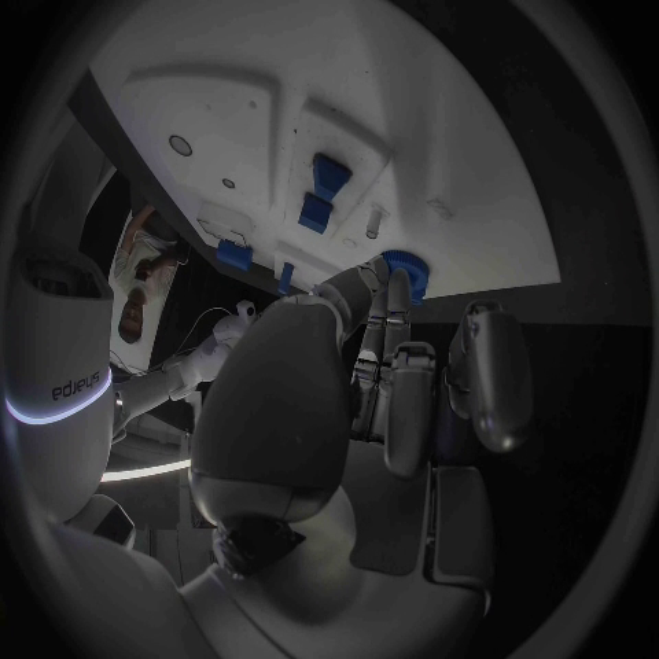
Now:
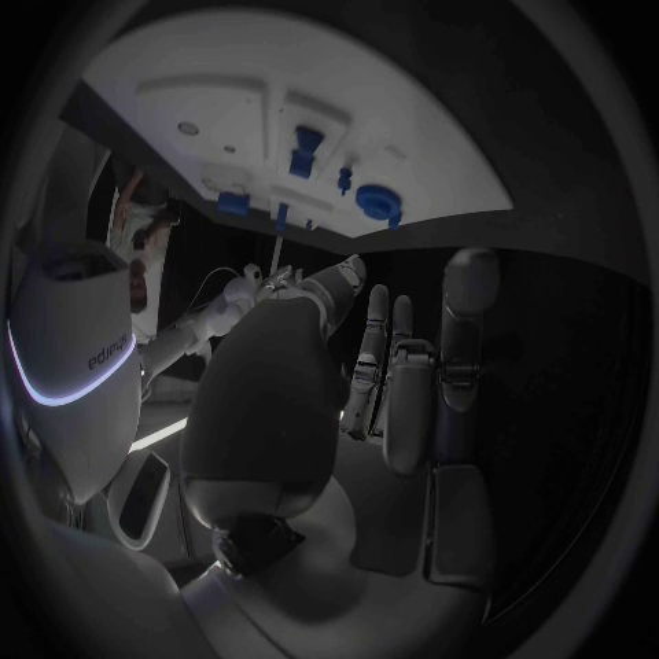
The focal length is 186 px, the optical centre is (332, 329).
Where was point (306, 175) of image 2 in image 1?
[321, 228]
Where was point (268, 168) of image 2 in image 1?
[274, 216]
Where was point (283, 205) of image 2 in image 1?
[288, 265]
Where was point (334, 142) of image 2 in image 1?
[361, 186]
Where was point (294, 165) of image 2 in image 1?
[306, 213]
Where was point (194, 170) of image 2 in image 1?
[192, 207]
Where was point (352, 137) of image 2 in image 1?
[386, 182]
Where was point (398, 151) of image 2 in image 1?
[443, 207]
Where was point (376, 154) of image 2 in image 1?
[414, 209]
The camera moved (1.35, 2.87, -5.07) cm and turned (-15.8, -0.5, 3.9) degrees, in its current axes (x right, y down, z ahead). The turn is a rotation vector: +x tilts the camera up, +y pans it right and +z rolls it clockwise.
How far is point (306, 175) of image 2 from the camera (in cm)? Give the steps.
In image 1: (321, 228)
Lens distortion: too large to triangulate
Depth ≈ 16.6 cm
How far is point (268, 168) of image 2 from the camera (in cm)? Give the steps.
In image 1: (274, 216)
Lens distortion: too large to triangulate
Depth ≈ 20.9 cm
